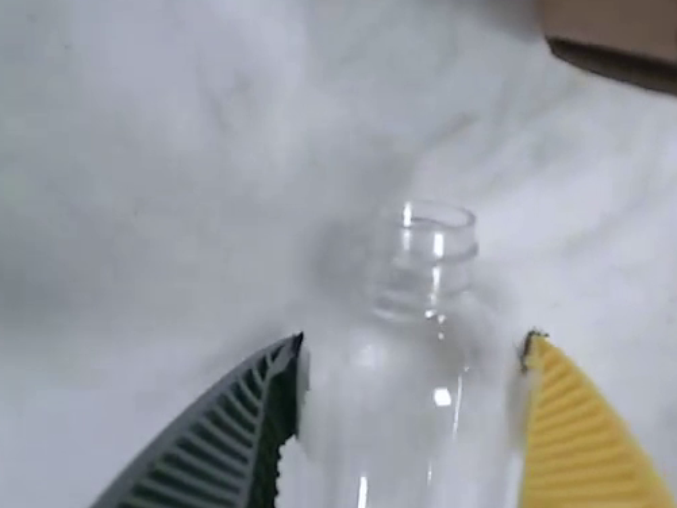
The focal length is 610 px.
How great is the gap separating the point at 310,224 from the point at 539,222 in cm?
4.8

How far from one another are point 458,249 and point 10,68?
94 mm

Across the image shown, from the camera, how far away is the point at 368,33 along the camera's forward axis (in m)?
0.115

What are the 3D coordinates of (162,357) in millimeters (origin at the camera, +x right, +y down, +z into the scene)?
(-39, 23, 139)

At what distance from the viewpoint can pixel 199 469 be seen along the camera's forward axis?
0.093 metres

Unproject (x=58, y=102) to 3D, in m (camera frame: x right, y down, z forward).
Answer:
(-0.053, -0.029, 0.121)

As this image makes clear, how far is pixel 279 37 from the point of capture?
0.116 meters

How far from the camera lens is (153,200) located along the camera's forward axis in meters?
0.127

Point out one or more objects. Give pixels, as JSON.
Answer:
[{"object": "clear bottle", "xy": [411, 384]}, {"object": "cardboard box", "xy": [669, 10]}]

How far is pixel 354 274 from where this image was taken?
131 mm

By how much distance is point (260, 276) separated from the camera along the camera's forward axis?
132mm

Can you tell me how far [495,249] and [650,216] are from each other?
0.108 feet

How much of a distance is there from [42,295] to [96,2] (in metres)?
0.061

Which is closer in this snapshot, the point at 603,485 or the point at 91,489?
the point at 603,485

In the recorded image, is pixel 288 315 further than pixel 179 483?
Yes

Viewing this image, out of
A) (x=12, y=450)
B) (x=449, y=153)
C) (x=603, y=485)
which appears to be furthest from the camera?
(x=12, y=450)

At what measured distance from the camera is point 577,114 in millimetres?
119

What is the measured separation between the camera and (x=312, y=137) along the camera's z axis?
122 mm
